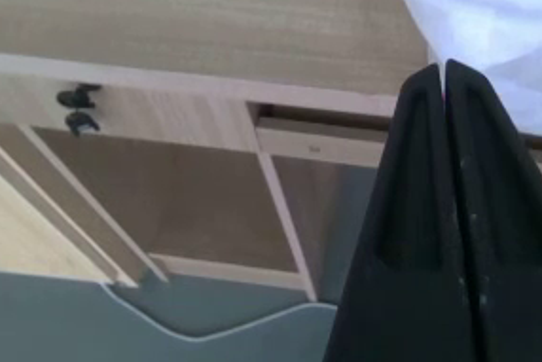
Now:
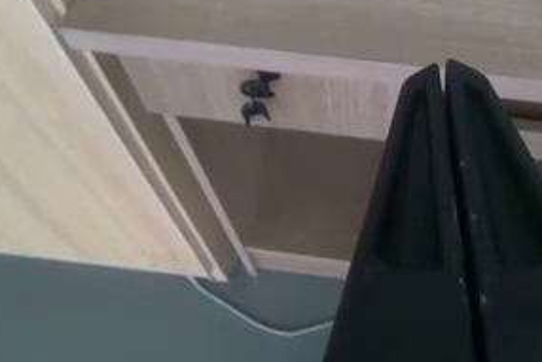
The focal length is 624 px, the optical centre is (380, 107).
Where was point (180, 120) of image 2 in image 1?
[37, 130]
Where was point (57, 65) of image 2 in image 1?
out of view
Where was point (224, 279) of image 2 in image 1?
[134, 285]
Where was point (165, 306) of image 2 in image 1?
[75, 311]
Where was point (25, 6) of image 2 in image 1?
out of view
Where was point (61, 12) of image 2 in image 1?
out of view
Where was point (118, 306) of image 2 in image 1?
[28, 311]
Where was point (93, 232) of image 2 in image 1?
out of view
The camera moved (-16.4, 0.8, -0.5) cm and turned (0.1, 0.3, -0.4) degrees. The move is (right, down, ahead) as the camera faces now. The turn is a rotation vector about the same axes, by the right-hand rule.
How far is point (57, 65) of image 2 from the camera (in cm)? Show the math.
Match in image 1: out of view, so can't triangulate
Estimated depth ~ 56.5 cm
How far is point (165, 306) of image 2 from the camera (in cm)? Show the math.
Match in image 1: (75, 311)
Lens distortion: small
With the camera's turn undone = (75, 311) rotated by (-0.1, -0.3, 0.4) degrees = (69, 311)
Parallax in x = 69 - 165 = -96 px
Pixels from centre = 69 - 380 = -311 px
Depth = (focal length * move right - pixels from centre * move ahead) / parallax = (624 * (-16.4) - (-311) * (-0.5)) / (-96) = (-10233.6 - 155.5) / (-96) = -10389.1 / (-96) = 108.2 cm
